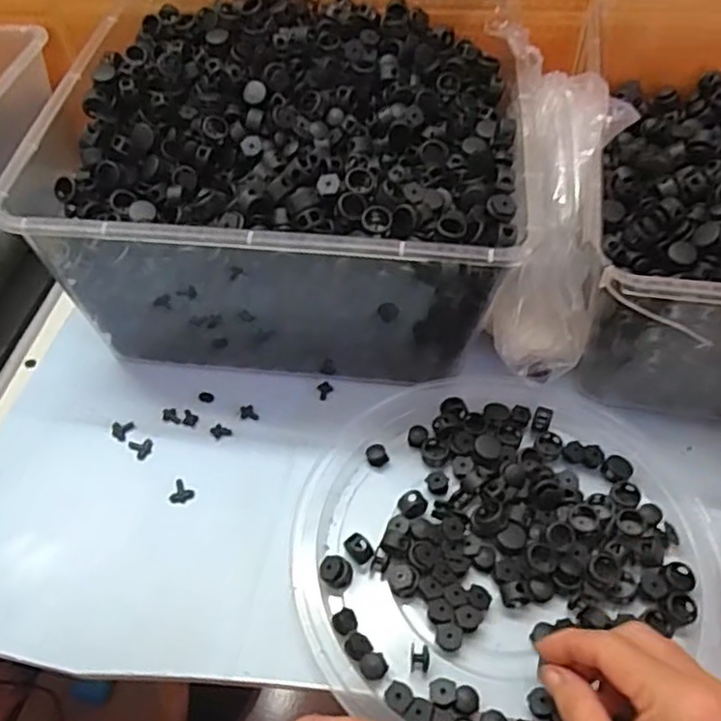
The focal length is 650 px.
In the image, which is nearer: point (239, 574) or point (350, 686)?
point (350, 686)

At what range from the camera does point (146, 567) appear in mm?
378

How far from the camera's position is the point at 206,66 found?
462mm

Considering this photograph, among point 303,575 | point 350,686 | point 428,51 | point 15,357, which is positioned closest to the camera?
point 350,686

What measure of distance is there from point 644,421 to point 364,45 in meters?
0.328

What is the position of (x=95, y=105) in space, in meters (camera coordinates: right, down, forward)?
(-0.175, -0.168, 0.431)

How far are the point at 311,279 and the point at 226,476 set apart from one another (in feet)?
0.456

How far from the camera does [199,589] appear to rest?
370 millimetres

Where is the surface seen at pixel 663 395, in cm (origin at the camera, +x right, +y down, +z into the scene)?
(18.6, 2.2, 41.0)

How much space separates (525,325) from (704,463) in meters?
0.141

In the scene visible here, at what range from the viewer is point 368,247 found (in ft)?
1.101

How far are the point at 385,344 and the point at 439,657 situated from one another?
0.637ft

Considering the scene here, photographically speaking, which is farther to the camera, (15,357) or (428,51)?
(15,357)

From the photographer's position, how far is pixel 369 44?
0.483 meters

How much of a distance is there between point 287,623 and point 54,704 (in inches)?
30.36

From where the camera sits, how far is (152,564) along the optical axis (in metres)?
0.379

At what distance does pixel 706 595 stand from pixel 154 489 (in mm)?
324

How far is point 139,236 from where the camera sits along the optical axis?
342 mm

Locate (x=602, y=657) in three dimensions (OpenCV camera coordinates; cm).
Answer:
(10.4, 12.9, 28.1)

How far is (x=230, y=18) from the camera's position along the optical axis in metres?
0.475

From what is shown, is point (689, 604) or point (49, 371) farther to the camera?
point (49, 371)

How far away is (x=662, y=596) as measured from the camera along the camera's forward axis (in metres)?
0.353

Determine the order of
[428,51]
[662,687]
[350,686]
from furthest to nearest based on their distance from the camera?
1. [428,51]
2. [350,686]
3. [662,687]
